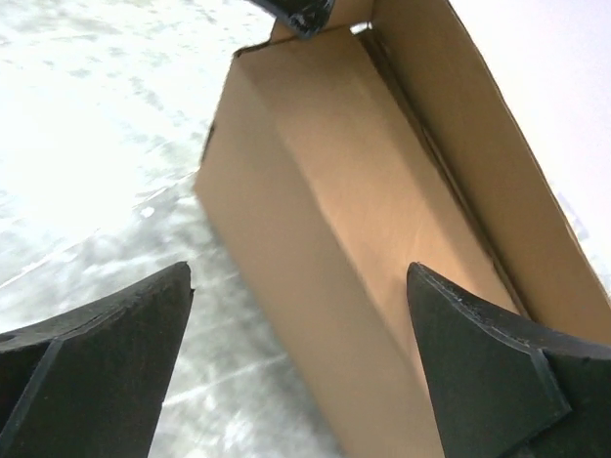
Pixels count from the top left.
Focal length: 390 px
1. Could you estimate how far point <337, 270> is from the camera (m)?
0.165
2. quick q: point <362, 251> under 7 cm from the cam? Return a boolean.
false
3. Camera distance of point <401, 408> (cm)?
18.0
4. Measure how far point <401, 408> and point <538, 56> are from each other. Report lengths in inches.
18.4
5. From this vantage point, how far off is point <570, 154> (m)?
0.492
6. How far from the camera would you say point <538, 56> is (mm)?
454
